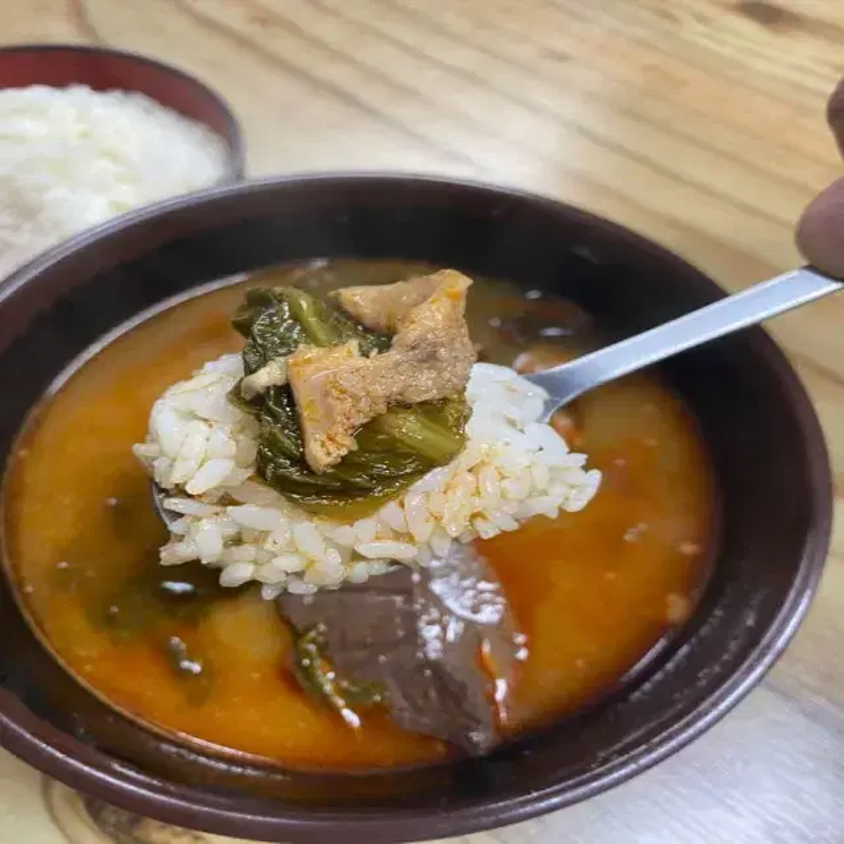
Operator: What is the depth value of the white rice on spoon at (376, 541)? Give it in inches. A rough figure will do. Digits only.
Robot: 9
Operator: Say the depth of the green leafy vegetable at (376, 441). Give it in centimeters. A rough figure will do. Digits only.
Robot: 21
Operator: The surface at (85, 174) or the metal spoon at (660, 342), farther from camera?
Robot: surface at (85, 174)
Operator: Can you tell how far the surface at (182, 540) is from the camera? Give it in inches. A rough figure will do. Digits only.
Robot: 9
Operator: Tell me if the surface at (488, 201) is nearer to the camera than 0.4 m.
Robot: yes
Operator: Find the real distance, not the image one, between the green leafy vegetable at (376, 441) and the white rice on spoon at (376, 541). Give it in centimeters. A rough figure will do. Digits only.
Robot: 2
